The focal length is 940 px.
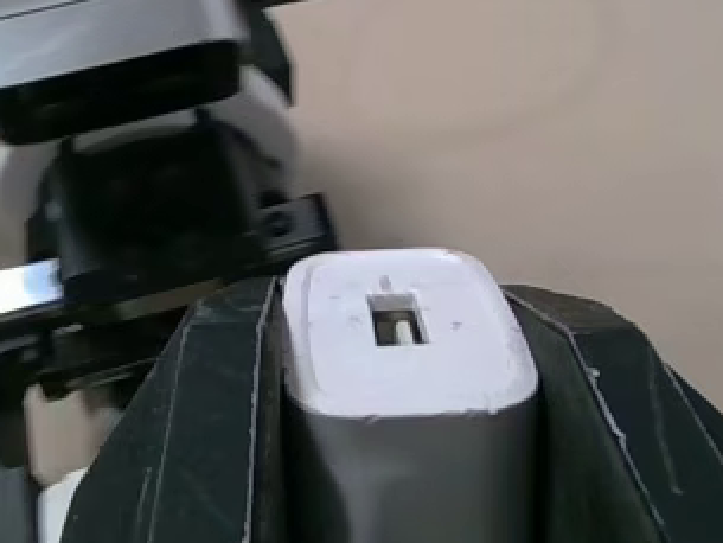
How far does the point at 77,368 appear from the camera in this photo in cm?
17.2

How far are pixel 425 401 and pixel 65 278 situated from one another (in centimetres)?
9.6

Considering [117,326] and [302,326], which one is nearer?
[302,326]

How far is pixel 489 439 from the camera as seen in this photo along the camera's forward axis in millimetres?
77

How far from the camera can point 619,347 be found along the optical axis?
7.8cm

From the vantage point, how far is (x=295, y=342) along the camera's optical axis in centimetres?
8.5

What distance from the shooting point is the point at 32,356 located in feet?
0.549

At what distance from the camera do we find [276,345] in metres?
0.083

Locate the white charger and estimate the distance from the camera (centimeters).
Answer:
(401, 361), 8.2 centimeters

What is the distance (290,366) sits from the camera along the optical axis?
8.2 centimetres

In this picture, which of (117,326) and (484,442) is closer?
(484,442)

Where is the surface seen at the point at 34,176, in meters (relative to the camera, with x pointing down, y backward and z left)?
(-0.019, -0.180, 0.064)

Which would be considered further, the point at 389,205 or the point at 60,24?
the point at 389,205

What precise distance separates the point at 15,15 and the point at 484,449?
3.39 inches

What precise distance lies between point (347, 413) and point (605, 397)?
0.020 metres

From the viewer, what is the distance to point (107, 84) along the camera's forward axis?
132 millimetres

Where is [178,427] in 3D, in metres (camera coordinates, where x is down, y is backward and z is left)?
(0.012, -0.070, 0.014)

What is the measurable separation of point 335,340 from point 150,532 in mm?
28
